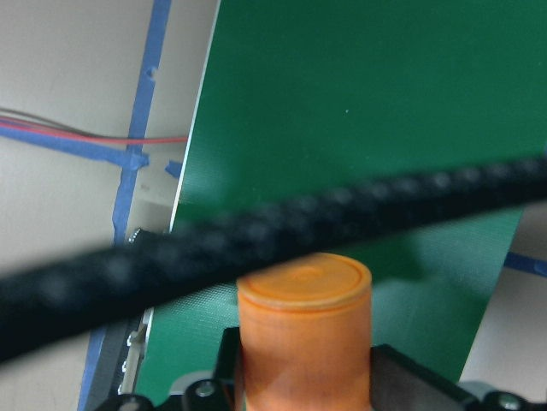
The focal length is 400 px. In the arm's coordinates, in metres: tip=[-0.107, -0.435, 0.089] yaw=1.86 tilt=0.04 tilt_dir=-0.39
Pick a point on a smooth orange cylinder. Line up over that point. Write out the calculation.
Smooth orange cylinder: at (304, 307)
Where the gripper would land: (306, 349)
Error right in the image ≈ -0.001 m
Error up in the image ≈ 0.027 m
Image right, in the arm's axes = (cos(yaw), sin(yaw)) = (cos(1.86), sin(1.86)) = (-0.285, 0.958)
Image up, in the arm's axes = (-sin(yaw), cos(yaw)) = (-0.958, -0.285)
Move = error right * image right + error up * image up = -0.001 * (-0.285, 0.958) + 0.027 * (-0.958, -0.285) = (-0.026, -0.009) m
New position = tip + move = (-0.107, -0.435) + (-0.026, -0.009) = (-0.133, -0.444) m
Distance to move = sqrt((-0.026)^2 + (-0.009)^2) = 0.028 m
Lined up before moving (within 0.02 m)? 0.028 >= 0.02, so no
